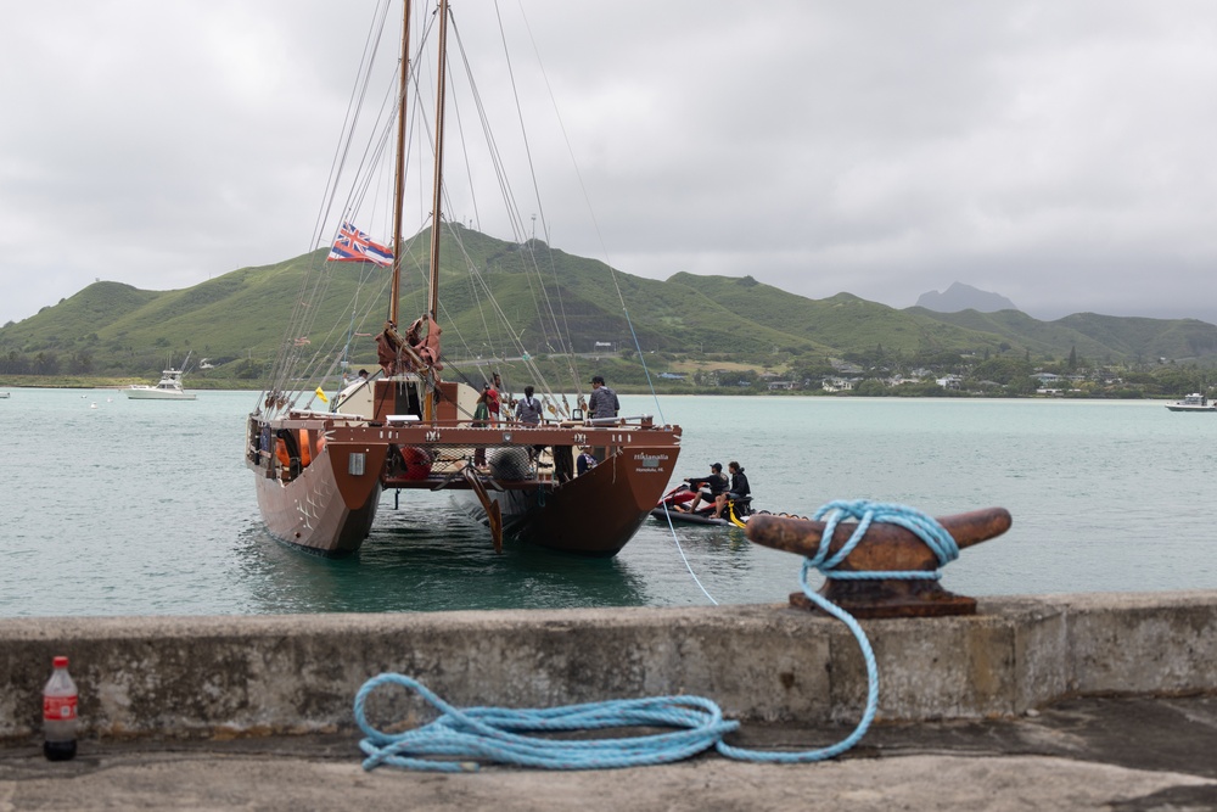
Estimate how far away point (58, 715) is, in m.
4.145
